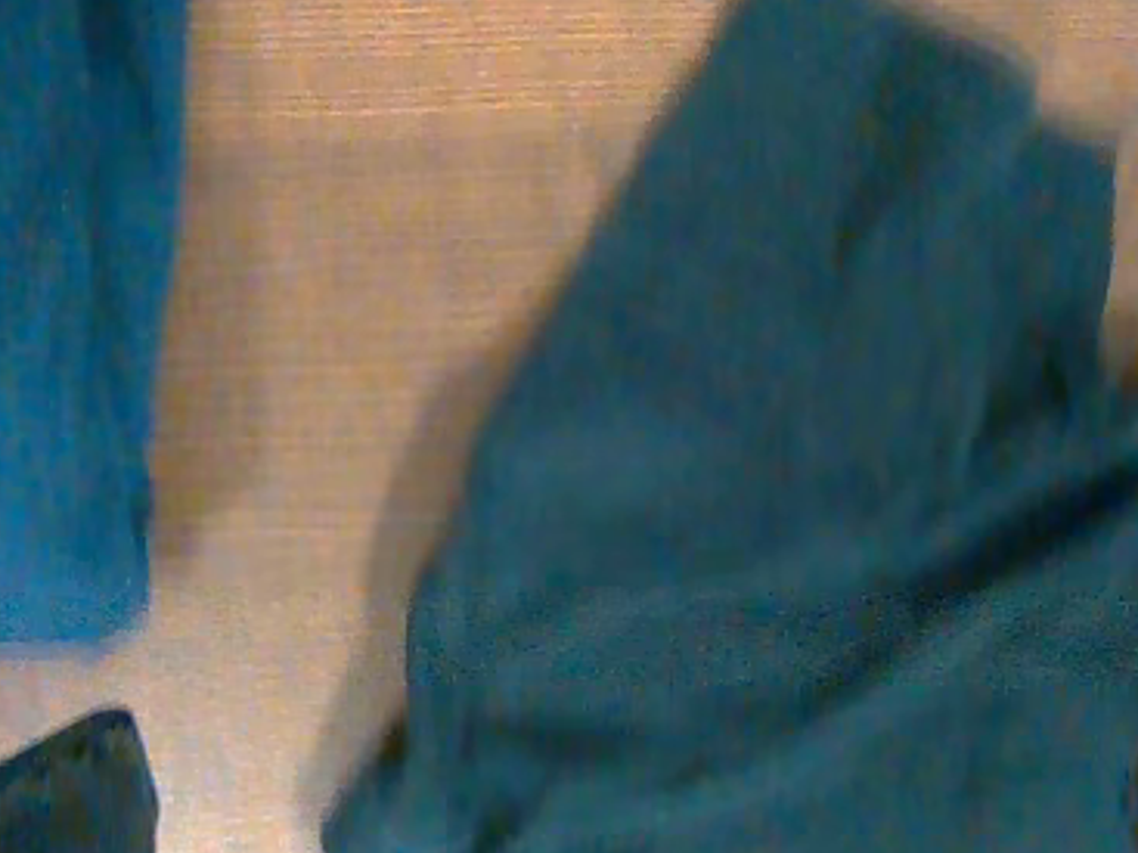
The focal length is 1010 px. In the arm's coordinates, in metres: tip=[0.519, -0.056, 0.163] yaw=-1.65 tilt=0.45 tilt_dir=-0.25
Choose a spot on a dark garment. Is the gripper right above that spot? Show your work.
Dark garment: pixel (848, 559)
Going straight down, the gripper lands at: (591, 523)
Error right in the image ≈ 0.068 m
Error up in the image ≈ -0.010 m
Image right, in the arm's axes = (cos(yaw), sin(yaw)) = (cos(-1.65), sin(-1.65)) = (-0.079, -0.997)
Image up, in the arm's axes = (-sin(yaw), cos(yaw)) = (0.997, -0.079)
Move = error right · image right + error up · image up = 0.068 · (-0.079, -0.997) + (-0.010) · (0.997, -0.079) = (-0.015, -0.067) m
Goal = tip + move = (0.519, -0.056) + (-0.015, -0.067) = (0.504, -0.123) m
Length of the move = √((-0.015)² + (-0.067)²) = 0.069 m
Lined up (within 0.02 m)? 0.069 ≥ 0.02, so no
